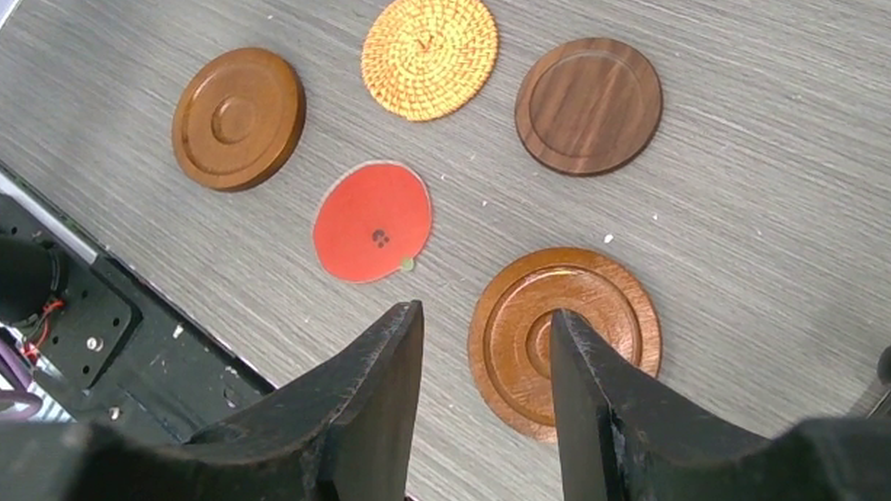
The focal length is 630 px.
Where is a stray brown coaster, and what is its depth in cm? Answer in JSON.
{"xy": [239, 118], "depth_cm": 46.0}
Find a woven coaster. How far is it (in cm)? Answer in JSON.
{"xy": [432, 41], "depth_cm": 42.5}
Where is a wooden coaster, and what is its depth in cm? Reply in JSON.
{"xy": [590, 89], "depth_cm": 38.4}
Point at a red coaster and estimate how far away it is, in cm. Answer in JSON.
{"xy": [375, 215], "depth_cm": 41.5}
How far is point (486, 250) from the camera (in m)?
0.389
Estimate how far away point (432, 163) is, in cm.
41.2
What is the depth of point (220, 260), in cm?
44.5
